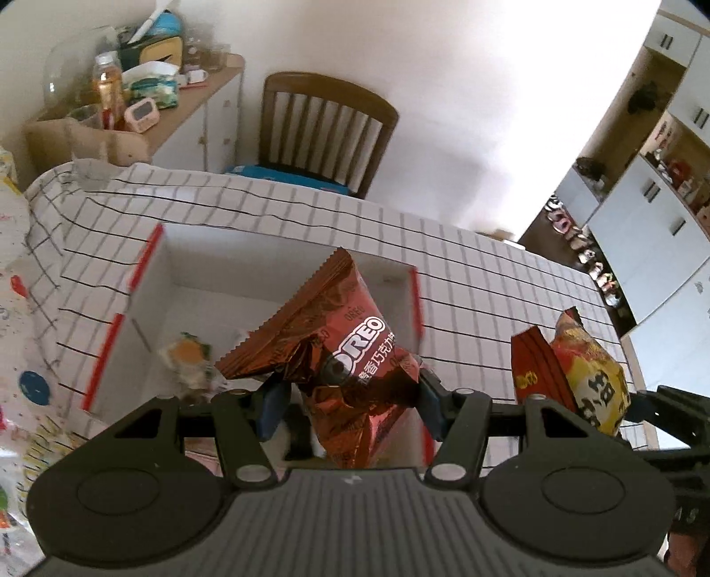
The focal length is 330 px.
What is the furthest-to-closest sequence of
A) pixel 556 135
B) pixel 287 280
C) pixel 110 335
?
pixel 556 135, pixel 287 280, pixel 110 335

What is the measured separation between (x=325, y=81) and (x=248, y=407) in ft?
3.345

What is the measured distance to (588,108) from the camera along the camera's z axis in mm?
820

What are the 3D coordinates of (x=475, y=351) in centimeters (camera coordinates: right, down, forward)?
(16.8, 7.5, 42.4)

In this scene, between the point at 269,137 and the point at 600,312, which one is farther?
the point at 269,137

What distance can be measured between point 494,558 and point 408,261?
46.7cm

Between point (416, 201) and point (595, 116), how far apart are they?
813 mm

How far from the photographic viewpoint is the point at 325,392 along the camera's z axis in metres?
0.113

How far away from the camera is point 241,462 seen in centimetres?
6.2

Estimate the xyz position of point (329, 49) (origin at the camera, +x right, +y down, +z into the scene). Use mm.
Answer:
(-64, -737, 797)

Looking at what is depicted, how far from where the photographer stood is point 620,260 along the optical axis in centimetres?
176.3

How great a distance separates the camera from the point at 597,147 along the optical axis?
83.16 inches

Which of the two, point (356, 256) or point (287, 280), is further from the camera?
point (287, 280)

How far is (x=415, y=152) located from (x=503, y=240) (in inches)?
23.52

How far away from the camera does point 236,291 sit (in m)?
0.373

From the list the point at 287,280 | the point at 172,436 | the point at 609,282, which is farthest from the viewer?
the point at 609,282

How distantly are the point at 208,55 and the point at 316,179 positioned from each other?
0.559 meters

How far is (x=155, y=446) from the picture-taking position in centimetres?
6.3

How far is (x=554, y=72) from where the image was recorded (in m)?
0.750

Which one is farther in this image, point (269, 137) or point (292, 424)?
point (269, 137)

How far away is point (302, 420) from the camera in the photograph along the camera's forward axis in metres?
0.291

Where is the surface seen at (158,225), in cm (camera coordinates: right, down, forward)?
(-19.4, -7.0, 28.9)

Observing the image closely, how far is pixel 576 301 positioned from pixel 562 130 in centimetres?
77.7
